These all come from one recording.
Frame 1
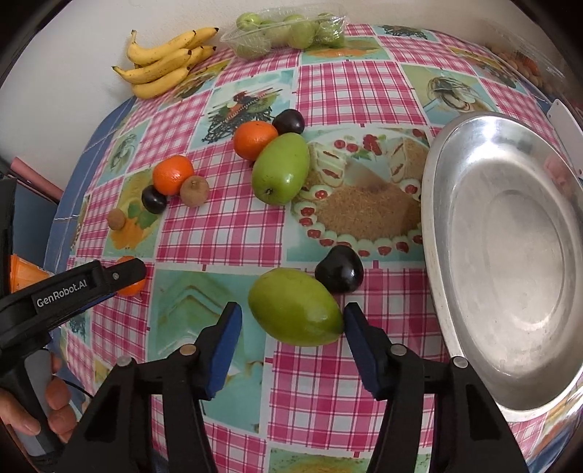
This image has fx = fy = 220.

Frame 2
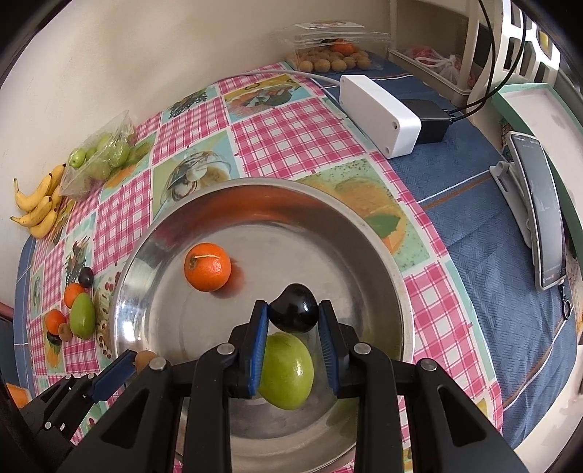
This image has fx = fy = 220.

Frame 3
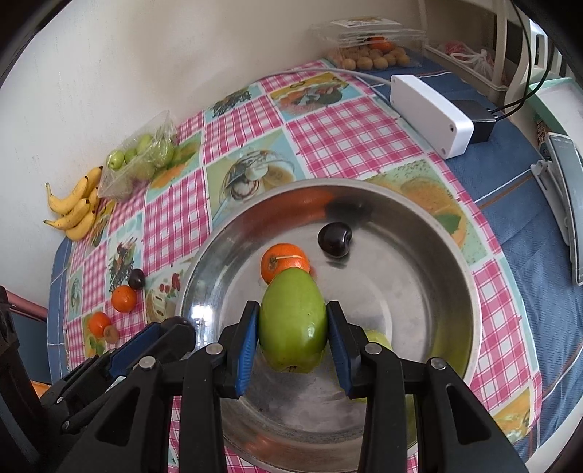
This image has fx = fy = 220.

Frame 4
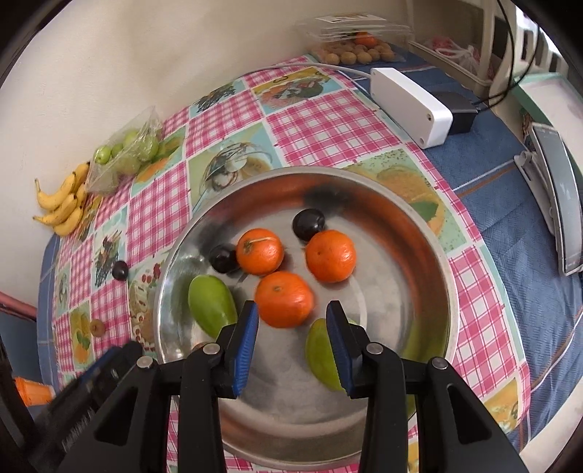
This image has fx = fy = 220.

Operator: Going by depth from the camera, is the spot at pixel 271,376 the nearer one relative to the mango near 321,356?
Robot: No
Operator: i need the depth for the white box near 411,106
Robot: 163 millimeters
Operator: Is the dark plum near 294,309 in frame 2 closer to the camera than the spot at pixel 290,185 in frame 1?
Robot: Yes
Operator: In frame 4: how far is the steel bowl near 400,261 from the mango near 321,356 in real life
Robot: 88 millimeters
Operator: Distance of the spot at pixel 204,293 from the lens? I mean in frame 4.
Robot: 155 millimeters
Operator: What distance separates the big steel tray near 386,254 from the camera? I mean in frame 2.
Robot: 127 millimeters
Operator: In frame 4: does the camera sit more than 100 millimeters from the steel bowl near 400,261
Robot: Yes
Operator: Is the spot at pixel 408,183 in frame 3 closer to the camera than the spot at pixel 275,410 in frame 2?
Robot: No
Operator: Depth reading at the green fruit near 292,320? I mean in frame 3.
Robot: 97 millimeters
